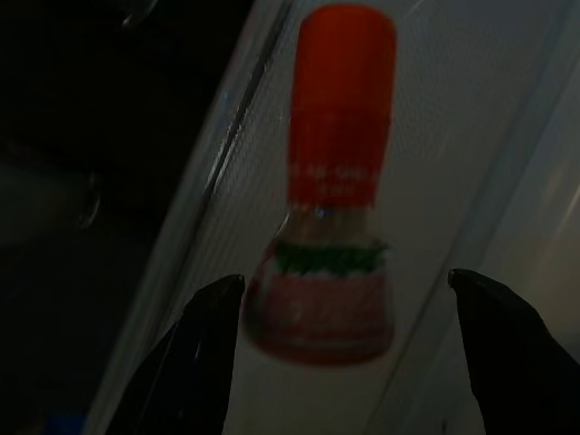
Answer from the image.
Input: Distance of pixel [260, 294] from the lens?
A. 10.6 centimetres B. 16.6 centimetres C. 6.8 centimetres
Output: A.
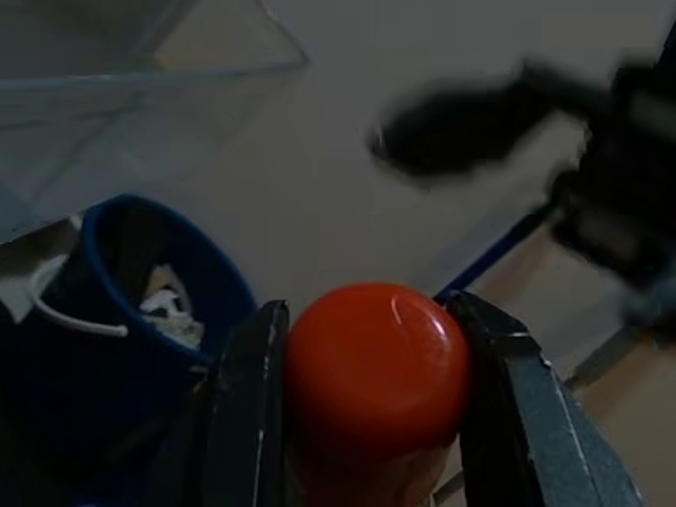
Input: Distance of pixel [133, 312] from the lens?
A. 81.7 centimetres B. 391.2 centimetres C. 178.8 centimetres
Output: A.
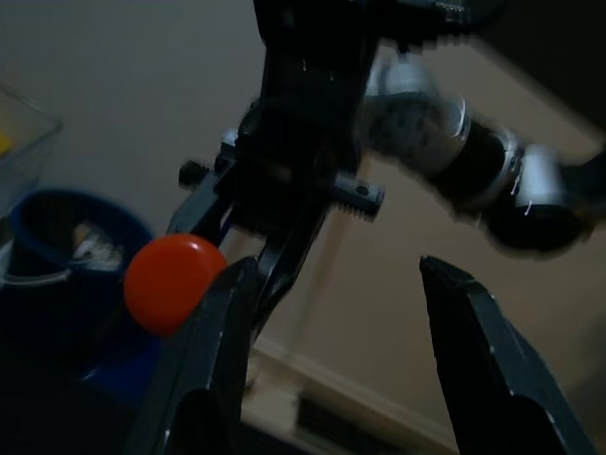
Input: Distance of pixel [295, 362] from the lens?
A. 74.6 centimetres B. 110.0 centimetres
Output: B.
